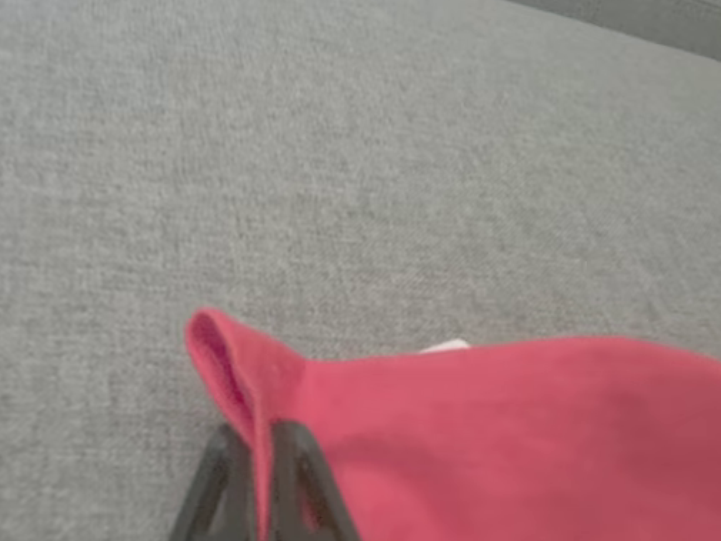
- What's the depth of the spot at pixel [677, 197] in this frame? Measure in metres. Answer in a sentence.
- The spot at pixel [677, 197] has a depth from the camera of 0.209 m.
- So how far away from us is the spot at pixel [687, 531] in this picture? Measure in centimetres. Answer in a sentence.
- Relative to the camera, the spot at pixel [687, 531] sits at a depth of 12.6 cm.
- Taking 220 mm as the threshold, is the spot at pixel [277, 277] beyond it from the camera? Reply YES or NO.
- NO
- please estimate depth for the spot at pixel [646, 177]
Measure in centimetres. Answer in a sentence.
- The spot at pixel [646, 177] appears at a camera distance of 21.1 cm.
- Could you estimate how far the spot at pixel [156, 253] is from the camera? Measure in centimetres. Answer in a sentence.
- Measured from the camera, the spot at pixel [156, 253] is 12.7 cm away.
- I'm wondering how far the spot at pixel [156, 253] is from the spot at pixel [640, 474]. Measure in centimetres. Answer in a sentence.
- The straight-line distance between the spot at pixel [640, 474] and the spot at pixel [156, 253] is 9.5 cm.
